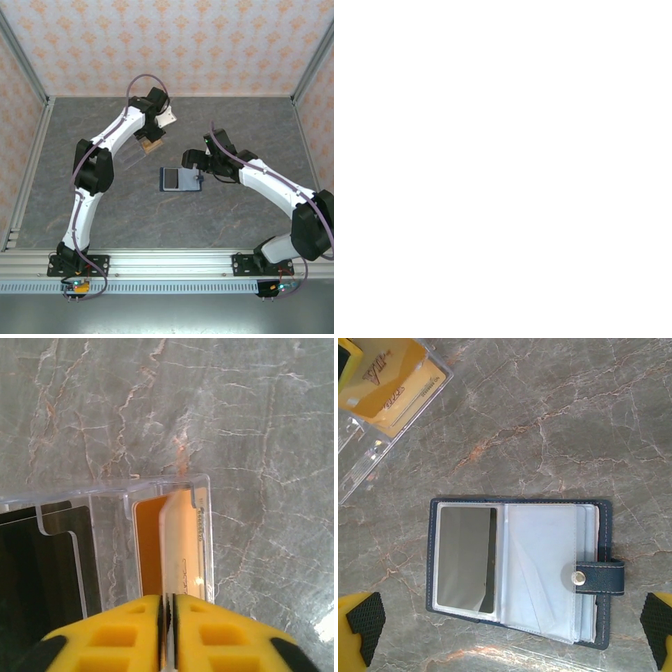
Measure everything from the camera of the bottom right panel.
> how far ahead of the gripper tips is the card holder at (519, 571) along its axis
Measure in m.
0.098 m
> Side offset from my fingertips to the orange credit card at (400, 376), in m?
left by 0.099 m
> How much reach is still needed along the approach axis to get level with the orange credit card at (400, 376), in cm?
19.7 cm
